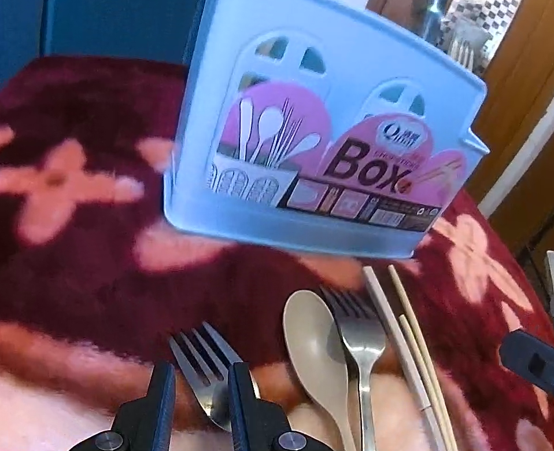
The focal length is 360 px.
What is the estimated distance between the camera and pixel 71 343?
0.378ft

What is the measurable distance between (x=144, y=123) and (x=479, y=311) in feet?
0.998

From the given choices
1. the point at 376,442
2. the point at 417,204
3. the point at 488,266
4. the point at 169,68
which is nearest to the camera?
the point at 376,442

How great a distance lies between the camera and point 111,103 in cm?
27.4

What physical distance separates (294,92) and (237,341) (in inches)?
4.40

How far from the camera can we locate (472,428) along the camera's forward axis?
162mm

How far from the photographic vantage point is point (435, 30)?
0.189 metres

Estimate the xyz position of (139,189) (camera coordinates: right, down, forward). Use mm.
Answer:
(-83, -24, 206)

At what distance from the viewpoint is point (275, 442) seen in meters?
0.074

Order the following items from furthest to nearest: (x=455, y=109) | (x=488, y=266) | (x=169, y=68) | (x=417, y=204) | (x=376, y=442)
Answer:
(x=169, y=68) → (x=488, y=266) → (x=417, y=204) → (x=455, y=109) → (x=376, y=442)

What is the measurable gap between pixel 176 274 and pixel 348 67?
4.93 inches

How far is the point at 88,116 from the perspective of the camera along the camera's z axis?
0.250 meters

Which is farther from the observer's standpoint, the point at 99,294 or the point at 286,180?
the point at 286,180

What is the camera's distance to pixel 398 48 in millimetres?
143

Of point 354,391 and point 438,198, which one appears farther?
point 438,198

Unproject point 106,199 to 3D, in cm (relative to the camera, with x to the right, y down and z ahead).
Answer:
(-9.6, -1.7, 18.8)

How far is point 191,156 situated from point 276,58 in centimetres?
6.5

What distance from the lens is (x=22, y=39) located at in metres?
0.402

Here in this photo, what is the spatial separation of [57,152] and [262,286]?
0.533ft

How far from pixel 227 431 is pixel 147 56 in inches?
33.12

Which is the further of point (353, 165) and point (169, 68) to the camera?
point (169, 68)

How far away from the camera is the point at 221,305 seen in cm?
16.0

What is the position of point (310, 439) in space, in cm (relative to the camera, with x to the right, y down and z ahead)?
(1.0, 5.1, 7.6)
